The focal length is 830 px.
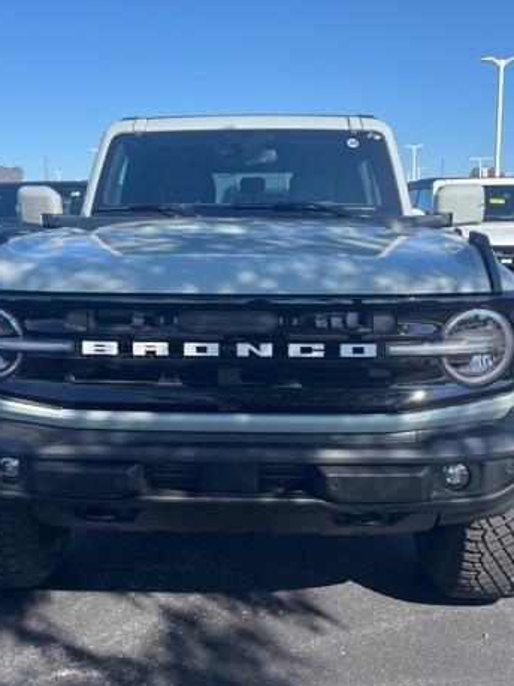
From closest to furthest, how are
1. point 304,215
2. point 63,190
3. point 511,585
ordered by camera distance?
point 511,585 < point 304,215 < point 63,190

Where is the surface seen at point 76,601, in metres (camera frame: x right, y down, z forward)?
(-0.73, 1.05, 3.39)

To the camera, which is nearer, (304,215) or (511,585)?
(511,585)

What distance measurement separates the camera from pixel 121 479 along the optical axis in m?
2.59

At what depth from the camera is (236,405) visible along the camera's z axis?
267cm

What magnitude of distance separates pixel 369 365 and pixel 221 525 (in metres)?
0.72

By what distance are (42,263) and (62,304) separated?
269 mm

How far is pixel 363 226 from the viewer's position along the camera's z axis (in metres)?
3.66

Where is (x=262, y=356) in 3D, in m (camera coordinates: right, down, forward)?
(0.02, 0.04, 2.64)

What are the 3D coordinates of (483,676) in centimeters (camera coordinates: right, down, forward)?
(78, 115, 294)

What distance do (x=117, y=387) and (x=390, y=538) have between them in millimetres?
1922

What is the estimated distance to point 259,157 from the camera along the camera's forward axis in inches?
174

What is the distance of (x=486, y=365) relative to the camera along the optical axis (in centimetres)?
273

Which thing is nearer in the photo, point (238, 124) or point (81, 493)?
point (81, 493)

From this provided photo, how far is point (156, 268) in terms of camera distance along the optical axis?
2.77 metres

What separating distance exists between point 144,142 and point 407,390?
8.02ft

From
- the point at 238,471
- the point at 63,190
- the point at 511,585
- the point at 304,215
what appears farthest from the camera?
the point at 63,190

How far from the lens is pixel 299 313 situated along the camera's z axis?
263 cm

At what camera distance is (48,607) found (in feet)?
11.0

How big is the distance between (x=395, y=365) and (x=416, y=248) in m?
0.60

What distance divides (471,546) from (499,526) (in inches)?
5.0

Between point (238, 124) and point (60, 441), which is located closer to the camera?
point (60, 441)

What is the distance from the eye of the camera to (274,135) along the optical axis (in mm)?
4484
